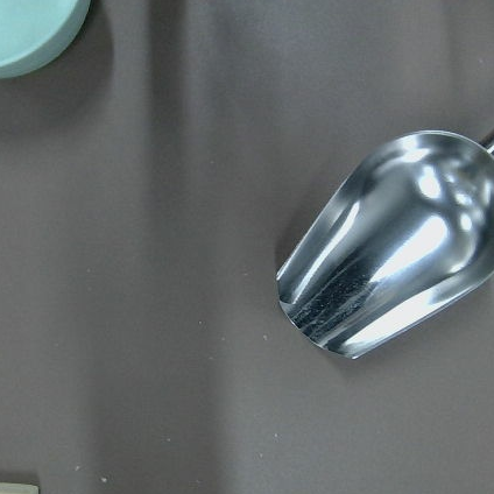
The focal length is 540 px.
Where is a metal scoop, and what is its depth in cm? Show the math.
Location: (417, 227)
Opposite edges: (410, 134), (492, 272)
Span in pixels = √((492 − 410)² + (272 − 134)²) = 161 px
Real span ≈ 9.2 cm
Distance = focal length × real span ÷ span in pixels = 540 × 9.2 ÷ 161 = 30.9 cm
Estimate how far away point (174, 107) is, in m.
0.361
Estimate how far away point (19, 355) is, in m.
0.365
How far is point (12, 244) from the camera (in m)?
0.368
